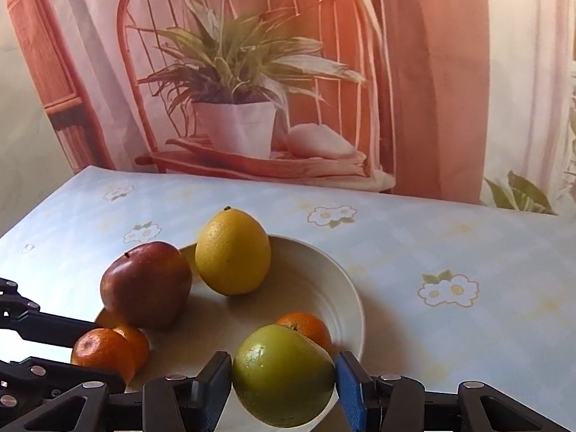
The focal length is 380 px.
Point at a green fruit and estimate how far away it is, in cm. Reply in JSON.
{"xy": [282, 374], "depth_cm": 13.0}
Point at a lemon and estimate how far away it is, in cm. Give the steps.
Position in the image: (231, 257)
Edges: (207, 285), (258, 224)
Span in pixels = sqrt((258 - 207)^2 + (285 - 224)^2) = 80 px
Real span: about 5.6 cm
Distance from the camera = focal length * real span / span in pixels = 380 * 5.6 / 80 = 26.6 cm
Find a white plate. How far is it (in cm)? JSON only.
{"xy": [305, 280], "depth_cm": 27.1}
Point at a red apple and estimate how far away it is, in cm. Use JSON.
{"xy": [147, 284], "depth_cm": 24.0}
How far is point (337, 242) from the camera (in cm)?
32.0
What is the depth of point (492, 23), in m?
0.27
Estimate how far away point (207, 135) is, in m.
0.54
